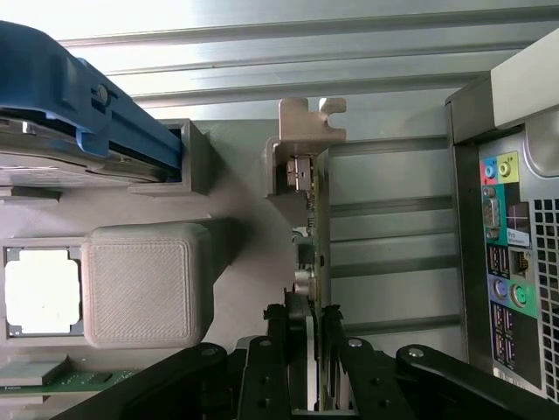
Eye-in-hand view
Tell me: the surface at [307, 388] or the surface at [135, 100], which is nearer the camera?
Closer: the surface at [307, 388]
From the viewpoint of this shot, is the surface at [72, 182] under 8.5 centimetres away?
no
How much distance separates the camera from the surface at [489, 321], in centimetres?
21.0 centimetres, roughly.
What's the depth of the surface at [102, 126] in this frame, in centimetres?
Its depth is about 9.5 centimetres.
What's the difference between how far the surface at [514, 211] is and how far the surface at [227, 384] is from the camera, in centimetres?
My estimate is 8.2 centimetres.
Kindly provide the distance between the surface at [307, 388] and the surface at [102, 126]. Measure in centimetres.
roughly 11.9 centimetres
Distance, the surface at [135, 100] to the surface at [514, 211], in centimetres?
Around 23.5 centimetres, point to point.
